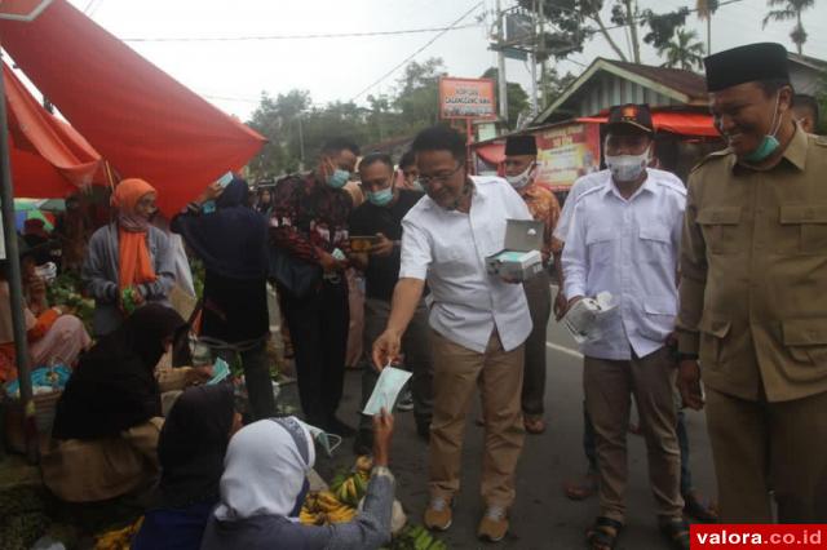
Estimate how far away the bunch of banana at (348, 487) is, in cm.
334.6
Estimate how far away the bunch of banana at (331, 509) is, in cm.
324.2
